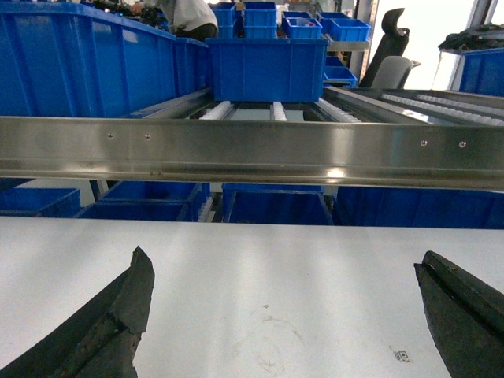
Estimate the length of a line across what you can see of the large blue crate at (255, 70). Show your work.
True size ~ 30.9 cm
Edges: (213, 70), (323, 70)
Size in the image = 323 - 213 = 110 px
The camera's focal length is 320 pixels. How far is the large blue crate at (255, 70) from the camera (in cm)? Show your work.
Distance from the camera = focal length * true size / size in the image = 320 * 30.9 / 110 = 89.9 cm
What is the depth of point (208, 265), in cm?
47.1
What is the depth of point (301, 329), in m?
0.376
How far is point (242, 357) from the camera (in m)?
0.345
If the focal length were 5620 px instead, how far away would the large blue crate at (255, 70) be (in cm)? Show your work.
Distance from the camera = focal length * true size / size in the image = 5620 * 30.9 / 110 = 1578.7 cm
